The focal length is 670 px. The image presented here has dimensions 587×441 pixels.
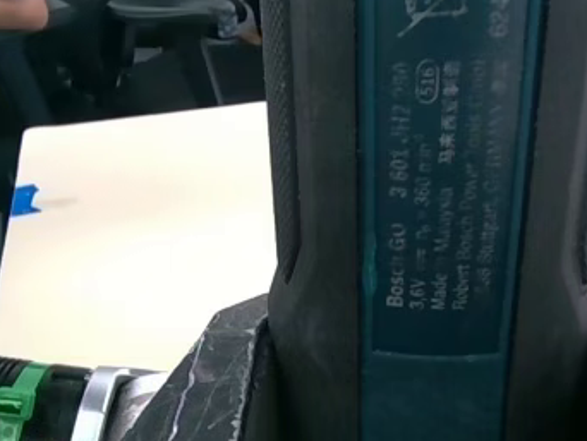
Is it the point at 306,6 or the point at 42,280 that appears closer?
the point at 306,6

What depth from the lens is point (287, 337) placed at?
0.236 ft

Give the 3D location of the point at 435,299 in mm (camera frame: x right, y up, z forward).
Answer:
(13, -8, 63)

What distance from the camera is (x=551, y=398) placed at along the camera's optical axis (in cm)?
6.8

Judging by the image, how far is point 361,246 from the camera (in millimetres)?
63

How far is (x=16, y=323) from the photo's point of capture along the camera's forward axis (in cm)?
41.7

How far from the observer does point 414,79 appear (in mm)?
58

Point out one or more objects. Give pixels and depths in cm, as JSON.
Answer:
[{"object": "barrel", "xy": [433, 143], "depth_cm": 5.9}]

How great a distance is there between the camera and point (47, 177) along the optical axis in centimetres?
56.5

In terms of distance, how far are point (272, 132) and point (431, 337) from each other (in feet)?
0.08

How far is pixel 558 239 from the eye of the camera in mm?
62

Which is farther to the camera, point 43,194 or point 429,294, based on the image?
point 43,194

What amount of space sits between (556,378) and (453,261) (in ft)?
0.06

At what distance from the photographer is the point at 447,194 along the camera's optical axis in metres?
0.06

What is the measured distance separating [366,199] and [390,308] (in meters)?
0.01

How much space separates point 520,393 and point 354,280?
0.02 meters

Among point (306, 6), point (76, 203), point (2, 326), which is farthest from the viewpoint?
point (76, 203)

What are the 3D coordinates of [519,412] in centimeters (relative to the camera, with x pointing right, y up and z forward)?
(2.3, -2.0, 6.7)
